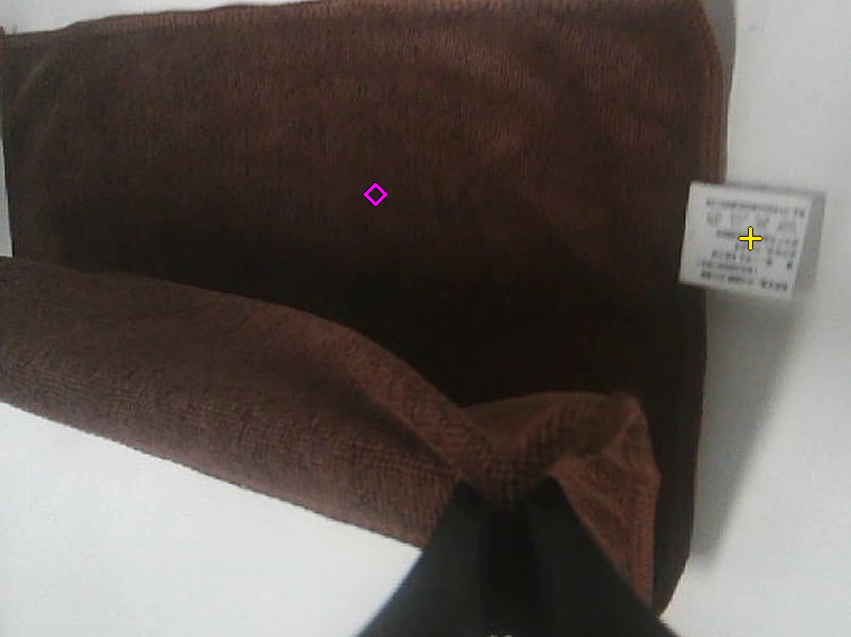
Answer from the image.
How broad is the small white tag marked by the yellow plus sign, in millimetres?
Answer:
33mm.
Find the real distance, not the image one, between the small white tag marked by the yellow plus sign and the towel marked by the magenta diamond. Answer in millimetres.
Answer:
117mm.
